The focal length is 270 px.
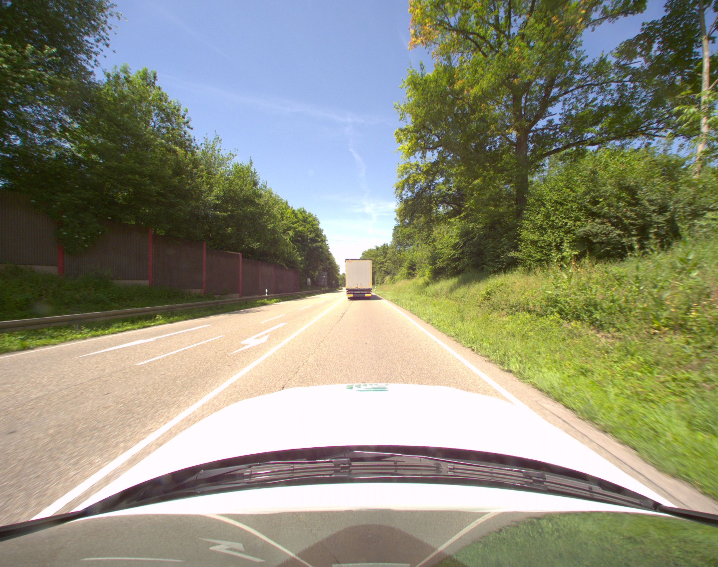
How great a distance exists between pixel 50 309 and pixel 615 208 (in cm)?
1933

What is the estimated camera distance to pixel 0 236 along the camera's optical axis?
10530 mm

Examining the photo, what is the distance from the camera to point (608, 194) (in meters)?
8.17

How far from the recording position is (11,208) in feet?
35.4

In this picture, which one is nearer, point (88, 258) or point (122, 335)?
point (122, 335)

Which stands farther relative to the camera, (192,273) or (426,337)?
(192,273)

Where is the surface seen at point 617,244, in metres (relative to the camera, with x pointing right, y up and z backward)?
(6.99, 1.03, -7.40)

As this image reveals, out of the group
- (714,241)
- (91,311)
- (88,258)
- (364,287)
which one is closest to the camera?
(714,241)

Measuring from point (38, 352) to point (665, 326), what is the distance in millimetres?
13672

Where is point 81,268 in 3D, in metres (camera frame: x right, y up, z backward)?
(-13.63, 0.65, -12.94)

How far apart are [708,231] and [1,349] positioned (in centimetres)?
1669

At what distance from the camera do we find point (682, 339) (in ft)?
13.5

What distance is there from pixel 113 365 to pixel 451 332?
7915 mm

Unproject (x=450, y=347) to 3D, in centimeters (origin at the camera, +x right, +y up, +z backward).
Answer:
(200, -149, -621)

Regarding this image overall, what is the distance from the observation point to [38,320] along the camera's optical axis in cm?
793

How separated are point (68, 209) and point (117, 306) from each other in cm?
477

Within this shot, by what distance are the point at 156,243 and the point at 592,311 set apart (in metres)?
20.9

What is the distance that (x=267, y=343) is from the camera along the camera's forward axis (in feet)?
23.4

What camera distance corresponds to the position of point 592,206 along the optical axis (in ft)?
26.3

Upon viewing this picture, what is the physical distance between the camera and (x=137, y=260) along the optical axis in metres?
15.5

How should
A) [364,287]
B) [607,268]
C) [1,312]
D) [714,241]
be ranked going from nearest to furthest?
[714,241] → [607,268] → [1,312] → [364,287]

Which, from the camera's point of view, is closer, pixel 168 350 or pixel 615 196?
pixel 168 350

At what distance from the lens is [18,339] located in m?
7.92
